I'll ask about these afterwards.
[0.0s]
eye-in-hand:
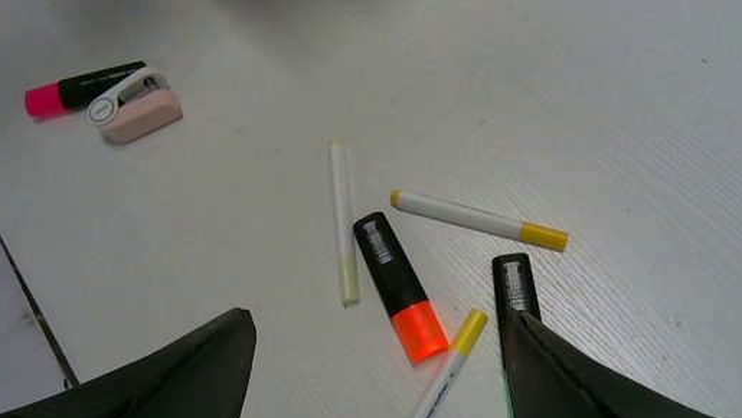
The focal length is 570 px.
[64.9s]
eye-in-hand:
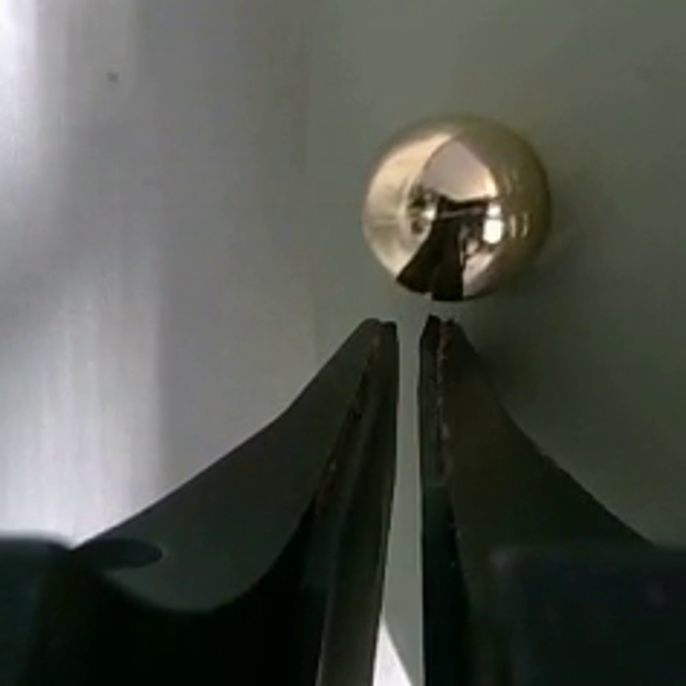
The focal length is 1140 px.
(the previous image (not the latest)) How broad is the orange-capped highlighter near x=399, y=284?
About 1.1 inches.
